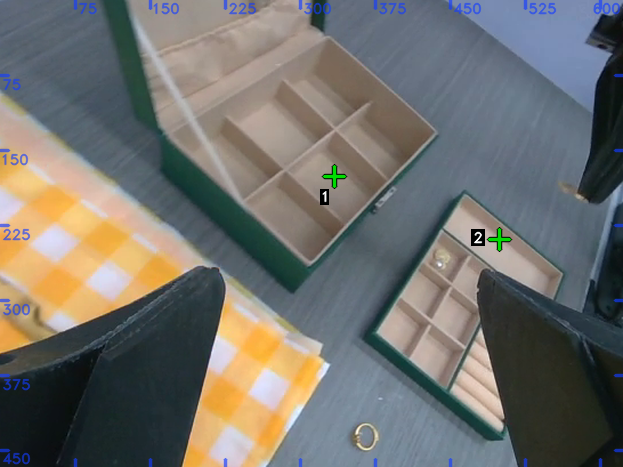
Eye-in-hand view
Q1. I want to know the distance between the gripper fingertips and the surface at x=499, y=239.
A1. The distance separating the surface at x=499, y=239 from the fingertips is 0.417 m.

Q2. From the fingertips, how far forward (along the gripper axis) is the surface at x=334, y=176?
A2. The axial distance from the jaws to the surface at x=334, y=176 is 0.268 m.

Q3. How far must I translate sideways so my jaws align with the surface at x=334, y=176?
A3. The side-to-side move that centers the gripper on the surface at x=334, y=176 is 0.019 m to the left.

